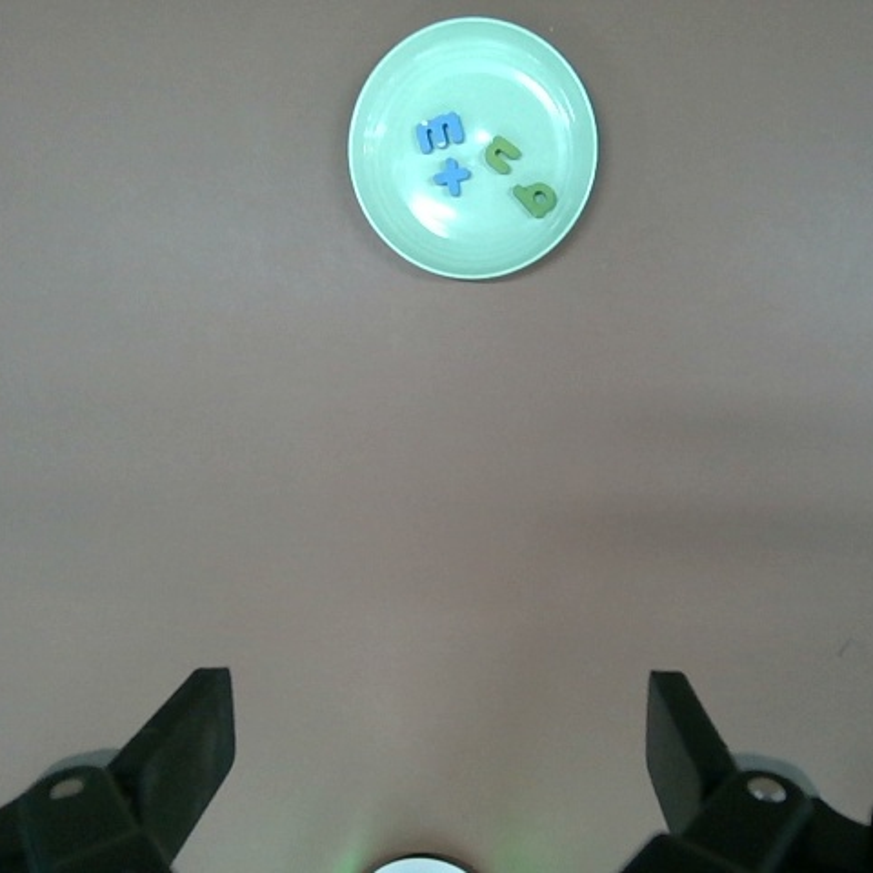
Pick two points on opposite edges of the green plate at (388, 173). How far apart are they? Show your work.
Physical size ≈ 20.0 cm
Edge pixels: (348, 148), (597, 148)
Size in the image = 597 − 348 = 249 px
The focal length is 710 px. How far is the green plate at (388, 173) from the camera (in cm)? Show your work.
Depth = focal length × physical size / size in the image = 710 × 20.0 / 249 = 57.0 cm
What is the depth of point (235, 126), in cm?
58.9
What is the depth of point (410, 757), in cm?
68.3
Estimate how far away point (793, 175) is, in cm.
57.9
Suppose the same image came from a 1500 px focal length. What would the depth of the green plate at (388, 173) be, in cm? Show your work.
Depth = focal length × physical size / size in the image = 1500 × 20.0 / 249 = 120.5 cm
